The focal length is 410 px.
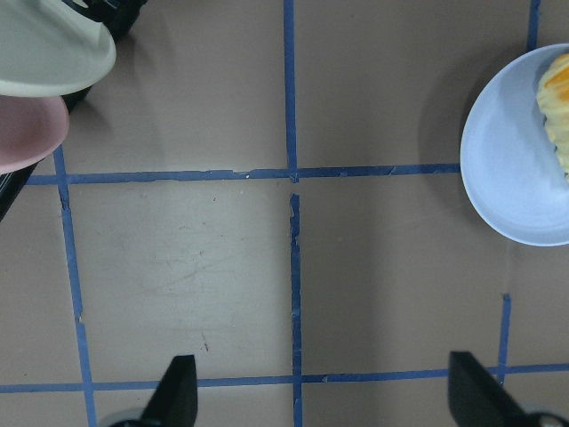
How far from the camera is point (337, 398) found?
19.25 inches

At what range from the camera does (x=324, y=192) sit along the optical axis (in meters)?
0.440

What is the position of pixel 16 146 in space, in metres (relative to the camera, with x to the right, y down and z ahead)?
(-0.212, -0.054, 0.322)

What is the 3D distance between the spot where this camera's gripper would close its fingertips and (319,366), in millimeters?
342

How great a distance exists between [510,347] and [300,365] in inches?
9.76

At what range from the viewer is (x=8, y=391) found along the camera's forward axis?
0.475 m

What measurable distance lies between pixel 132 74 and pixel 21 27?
10.7 centimetres

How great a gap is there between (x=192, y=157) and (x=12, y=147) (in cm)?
15.8

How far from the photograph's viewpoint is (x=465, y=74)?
0.420m

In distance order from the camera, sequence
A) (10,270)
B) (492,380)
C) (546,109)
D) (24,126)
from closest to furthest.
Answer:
1. (492,380)
2. (24,126)
3. (546,109)
4. (10,270)

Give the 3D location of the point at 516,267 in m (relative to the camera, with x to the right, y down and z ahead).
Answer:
(0.257, 0.059, 0.463)

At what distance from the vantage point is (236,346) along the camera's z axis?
0.472m

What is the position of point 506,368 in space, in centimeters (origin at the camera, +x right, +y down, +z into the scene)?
(26.0, 18.2, 48.7)

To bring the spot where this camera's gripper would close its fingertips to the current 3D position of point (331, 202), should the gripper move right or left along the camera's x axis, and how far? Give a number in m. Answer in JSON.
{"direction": "right", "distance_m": 0.035}

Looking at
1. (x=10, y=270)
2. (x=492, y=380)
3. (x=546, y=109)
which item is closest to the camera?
(x=492, y=380)

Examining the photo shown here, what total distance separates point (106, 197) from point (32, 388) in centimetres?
24.6

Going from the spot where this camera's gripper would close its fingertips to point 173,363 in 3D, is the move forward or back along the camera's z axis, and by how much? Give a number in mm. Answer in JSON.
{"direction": "back", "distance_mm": 21}

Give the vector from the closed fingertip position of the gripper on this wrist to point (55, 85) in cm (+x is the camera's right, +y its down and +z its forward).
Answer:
(-17.4, -14.8, 12.7)

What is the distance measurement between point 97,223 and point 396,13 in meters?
0.375

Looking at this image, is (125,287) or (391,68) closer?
(391,68)

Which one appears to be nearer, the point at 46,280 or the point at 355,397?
the point at 46,280

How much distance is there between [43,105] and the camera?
36.6cm

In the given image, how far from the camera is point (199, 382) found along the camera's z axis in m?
0.478

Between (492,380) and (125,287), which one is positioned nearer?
(492,380)

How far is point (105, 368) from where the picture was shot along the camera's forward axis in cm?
47.2

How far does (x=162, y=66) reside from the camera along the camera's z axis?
409 millimetres

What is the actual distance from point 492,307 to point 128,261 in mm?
411
